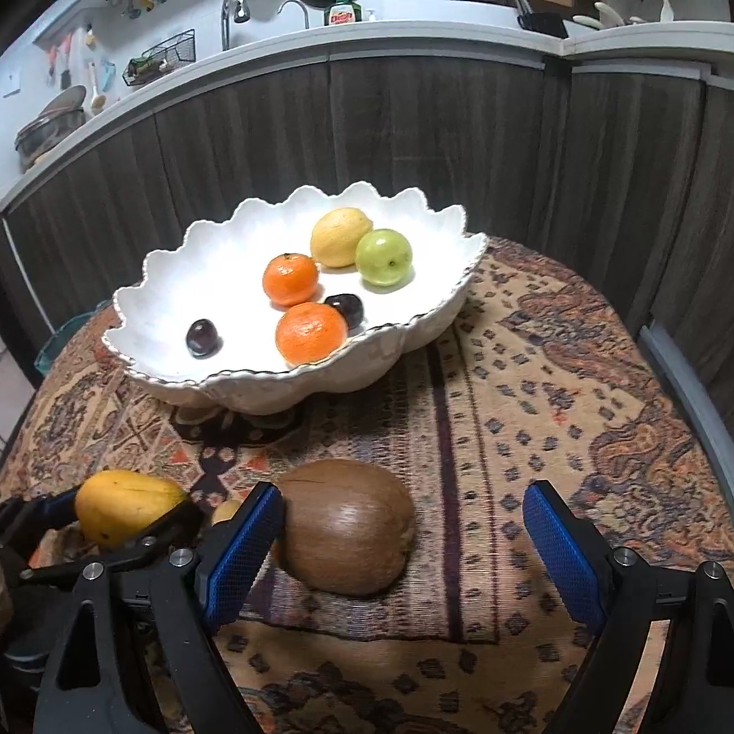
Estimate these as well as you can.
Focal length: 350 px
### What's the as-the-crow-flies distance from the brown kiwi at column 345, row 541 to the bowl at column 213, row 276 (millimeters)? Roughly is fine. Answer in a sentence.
The distance of the brown kiwi at column 345, row 541 from the bowl at column 213, row 276 is about 284 mm.

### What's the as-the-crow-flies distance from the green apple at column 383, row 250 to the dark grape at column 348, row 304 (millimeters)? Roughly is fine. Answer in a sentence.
The distance of the green apple at column 383, row 250 from the dark grape at column 348, row 304 is about 59 mm.

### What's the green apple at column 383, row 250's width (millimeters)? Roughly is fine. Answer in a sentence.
The width of the green apple at column 383, row 250 is 44 mm.

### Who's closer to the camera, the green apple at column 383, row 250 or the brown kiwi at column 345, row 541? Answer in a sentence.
The green apple at column 383, row 250 and the brown kiwi at column 345, row 541 differ in depth, and the closer of them is the brown kiwi.

